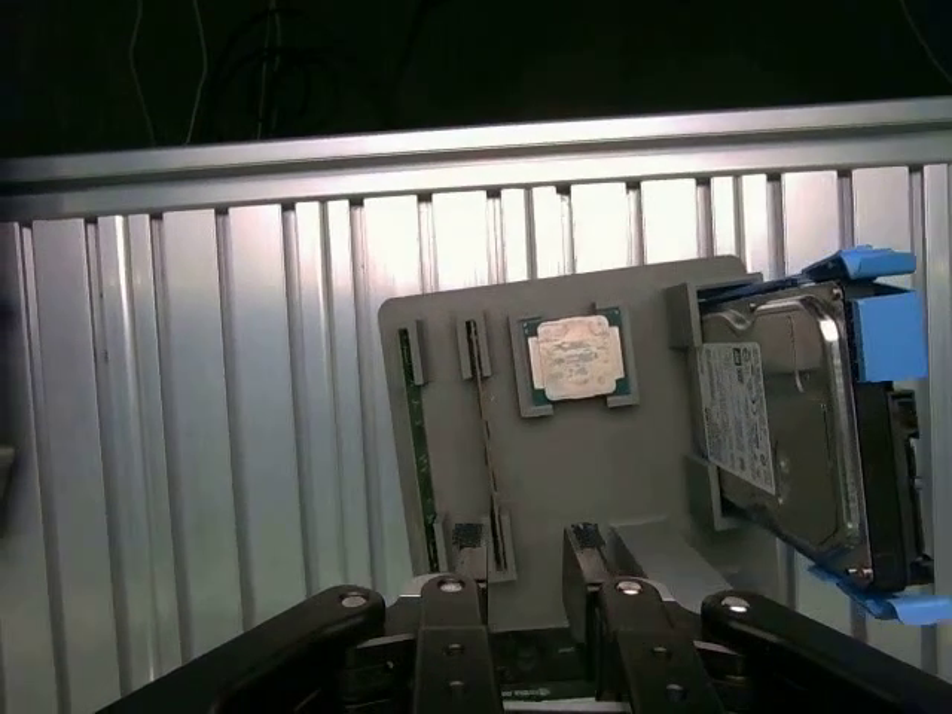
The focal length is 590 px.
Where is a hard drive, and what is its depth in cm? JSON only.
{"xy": [808, 439], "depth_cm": 20.3}
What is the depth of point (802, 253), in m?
0.331
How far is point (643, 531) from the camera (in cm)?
31.8
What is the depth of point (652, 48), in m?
1.126
